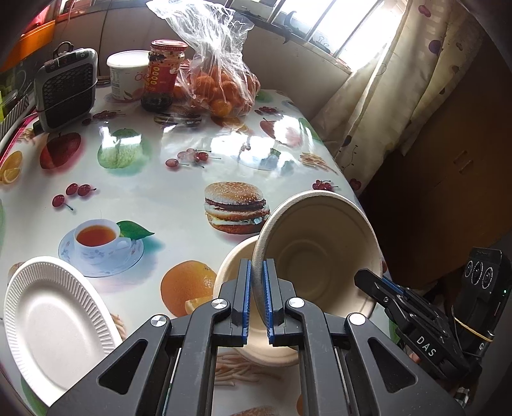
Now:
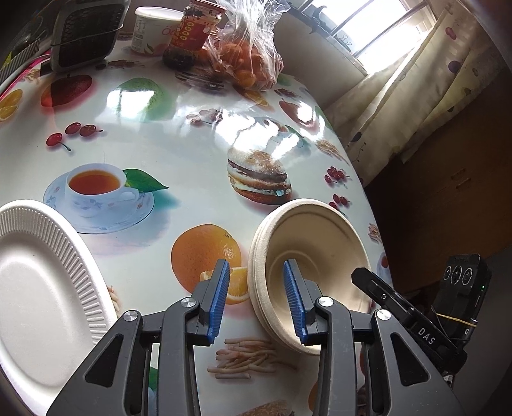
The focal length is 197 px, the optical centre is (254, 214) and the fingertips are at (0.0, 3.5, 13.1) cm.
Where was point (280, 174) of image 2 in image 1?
[258, 202]
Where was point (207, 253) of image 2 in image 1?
[190, 285]
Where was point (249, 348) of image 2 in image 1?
[232, 360]
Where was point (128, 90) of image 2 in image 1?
[113, 145]
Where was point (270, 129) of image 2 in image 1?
[253, 154]
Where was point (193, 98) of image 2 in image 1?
[171, 141]
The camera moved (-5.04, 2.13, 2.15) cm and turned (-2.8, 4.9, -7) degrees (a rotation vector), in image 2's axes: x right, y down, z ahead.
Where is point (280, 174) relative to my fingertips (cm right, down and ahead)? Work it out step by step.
Match in image 1: (258, 202)
Lens distortion: small
Without the rotation = (258, 202) rotated by (2.8, -4.9, 7) degrees = (243, 192)
Shift in x = 243 - 280 = -37 px
Pixels from centre = 243 - 254 = -11 px
Depth = (focal length * move right - pixels from centre * move ahead) / shift = (197 * (-5.04) - (-11) * 2.15) / (-37) = (-992.88 - (-23.65)) / (-37) = -969.23 / (-37) = 26.2 cm
Right of the camera ~ 3.4 cm
Down from the camera ~ -5.5 cm
From the fingertips = (right, down, depth) - fingertips = (3.4, -5.5, 26.2) - (0.0, 3.5, 13.1) = (3.4, -9.0, 13.1) cm
If I closed now, would that point be between the fingertips? no
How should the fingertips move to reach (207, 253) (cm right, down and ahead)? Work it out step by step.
Match in image 1: (190, 285)
Lens distortion: too large to triangulate
Estimated depth ~ 16.3 cm
Right of the camera = (x - centre x) * depth / focal length = (207 - 254) * 16.3 / 197 = -3.9 cm
Down from the camera = (y - centre y) * depth / focal length = (253 - 214) * 16.3 / 197 = 3.2 cm
From the fingertips = (right, down, depth) - fingertips = (-3.9, 3.2, 16.3) - (0.0, 3.5, 13.1) = (-3.9, -0.3, 3.2) cm
If I closed now, would that point be between the fingertips? no
